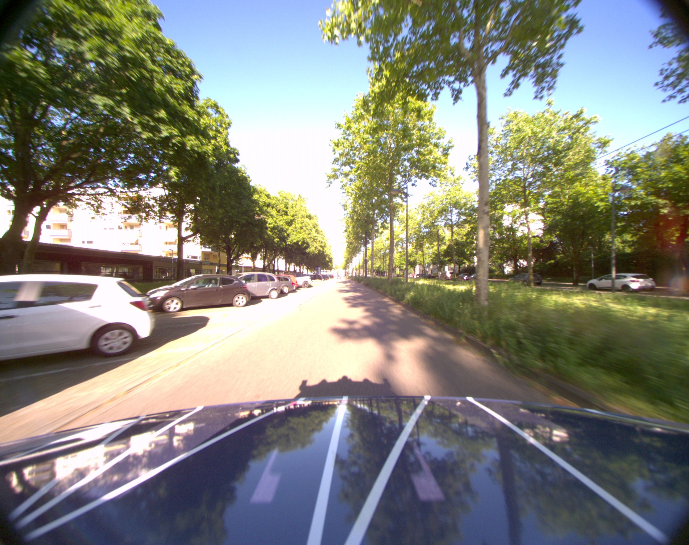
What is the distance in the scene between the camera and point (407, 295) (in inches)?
452

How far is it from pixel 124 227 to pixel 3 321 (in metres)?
58.8

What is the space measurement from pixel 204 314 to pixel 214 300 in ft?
2.42

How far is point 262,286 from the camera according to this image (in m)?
14.1

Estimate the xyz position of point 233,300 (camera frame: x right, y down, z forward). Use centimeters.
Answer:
(-501, 113, 1081)

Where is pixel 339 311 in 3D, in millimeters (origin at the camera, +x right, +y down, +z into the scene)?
(-269, 1592, 10693)

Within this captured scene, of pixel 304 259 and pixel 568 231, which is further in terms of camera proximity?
pixel 304 259

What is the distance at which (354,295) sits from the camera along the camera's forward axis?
58.5 feet

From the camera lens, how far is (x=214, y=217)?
15192 millimetres

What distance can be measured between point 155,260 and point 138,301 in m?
32.0

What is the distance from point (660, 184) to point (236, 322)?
2816 cm

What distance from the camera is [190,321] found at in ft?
27.3

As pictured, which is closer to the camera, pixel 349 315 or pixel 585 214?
pixel 349 315

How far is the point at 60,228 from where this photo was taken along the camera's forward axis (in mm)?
47419

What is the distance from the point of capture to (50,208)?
51.7ft

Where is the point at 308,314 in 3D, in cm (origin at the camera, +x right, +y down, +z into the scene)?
(-157, 165, 1014)

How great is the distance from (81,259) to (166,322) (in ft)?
82.2

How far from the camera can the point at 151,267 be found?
3239cm

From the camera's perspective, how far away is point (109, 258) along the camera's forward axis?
26390 millimetres

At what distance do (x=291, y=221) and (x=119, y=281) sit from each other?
2203cm

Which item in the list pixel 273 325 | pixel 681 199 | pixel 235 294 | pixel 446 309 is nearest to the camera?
pixel 446 309

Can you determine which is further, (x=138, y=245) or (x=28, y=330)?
(x=138, y=245)

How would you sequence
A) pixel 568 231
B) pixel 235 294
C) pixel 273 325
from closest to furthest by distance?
pixel 273 325, pixel 235 294, pixel 568 231
